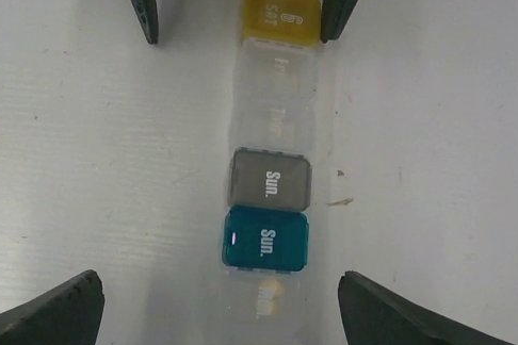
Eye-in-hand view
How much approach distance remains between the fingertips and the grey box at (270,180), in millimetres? 64mm in the pointing direction.
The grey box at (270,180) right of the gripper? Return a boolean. True
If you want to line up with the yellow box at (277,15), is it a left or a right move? The answer is right.
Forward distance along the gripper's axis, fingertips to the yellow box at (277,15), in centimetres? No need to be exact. Looks like 14cm.
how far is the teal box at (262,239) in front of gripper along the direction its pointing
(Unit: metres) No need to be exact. 0.04m forward.
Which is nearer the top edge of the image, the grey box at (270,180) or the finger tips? The grey box at (270,180) is closer to the top edge than the finger tips.
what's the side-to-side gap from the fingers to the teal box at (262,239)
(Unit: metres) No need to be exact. Looks like 0.02m right.
